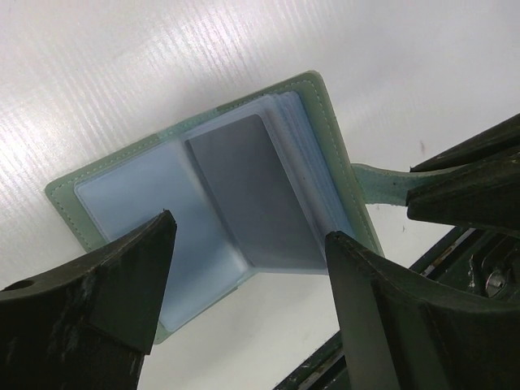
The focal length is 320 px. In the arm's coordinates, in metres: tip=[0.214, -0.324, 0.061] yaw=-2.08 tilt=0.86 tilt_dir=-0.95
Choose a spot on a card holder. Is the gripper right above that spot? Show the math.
Card holder: at (230, 183)
Spot straight below the gripper: (220, 223)
Gap right in the picture ≈ 0.000 m
Gap up in the picture ≈ 0.024 m
Picture right, in the arm's axes = (cos(yaw), sin(yaw)) = (cos(-2.08), sin(-2.08)) = (-0.487, -0.873)
Picture up, in the arm's axes = (-sin(yaw), cos(yaw)) = (0.873, -0.487)
Move = gap right * picture right + gap up * picture up = 0.000 * (-0.487, -0.873) + 0.024 * (0.873, -0.487) = (0.021, -0.012) m
Target = tip + move = (0.214, -0.324) + (0.021, -0.012) = (0.235, -0.336) m
Length of the move = sqrt(0.021^2 + (-0.012)^2) = 0.024 m
Lined up (within 0.02 m)? 0.024 >= 0.02, so no
